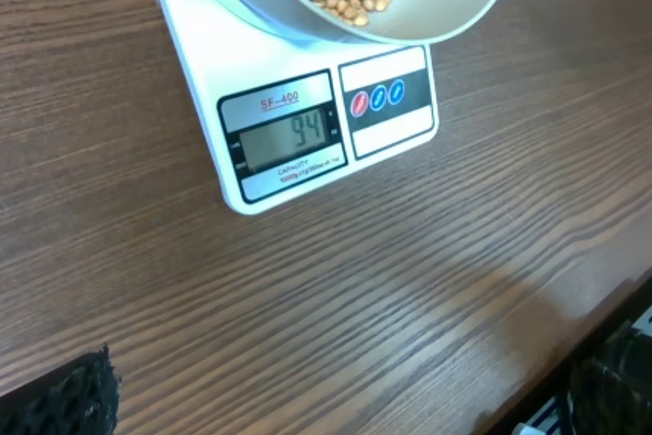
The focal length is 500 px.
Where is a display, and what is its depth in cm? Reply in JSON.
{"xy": [275, 140], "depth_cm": 25.5}
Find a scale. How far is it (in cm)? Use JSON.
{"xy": [316, 107], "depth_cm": 26.7}
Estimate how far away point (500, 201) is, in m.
0.39
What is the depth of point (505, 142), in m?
0.39
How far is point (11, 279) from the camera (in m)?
0.21
